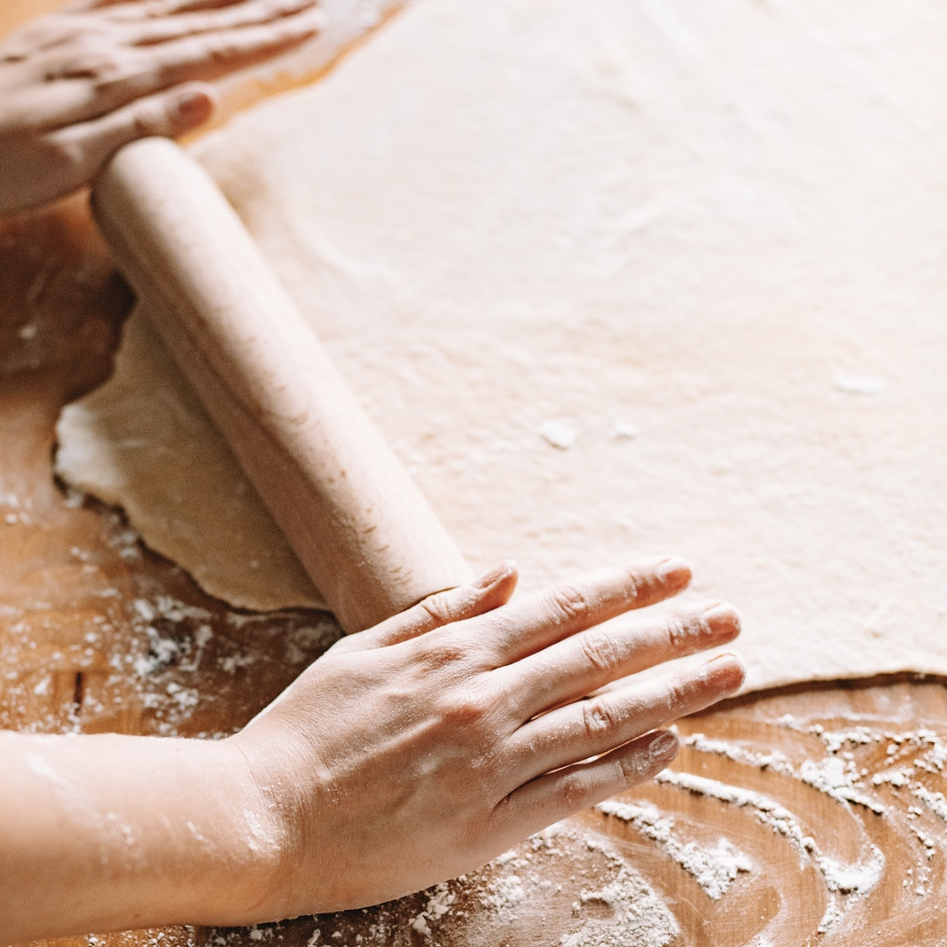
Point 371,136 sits 74.9 centimeters from the camera.
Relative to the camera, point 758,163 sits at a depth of 70.9 centimeters.
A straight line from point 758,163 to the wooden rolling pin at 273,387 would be 27.1 centimeters long.
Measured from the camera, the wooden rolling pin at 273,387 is 59.0 centimeters away.
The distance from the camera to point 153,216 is 64.6 centimeters.
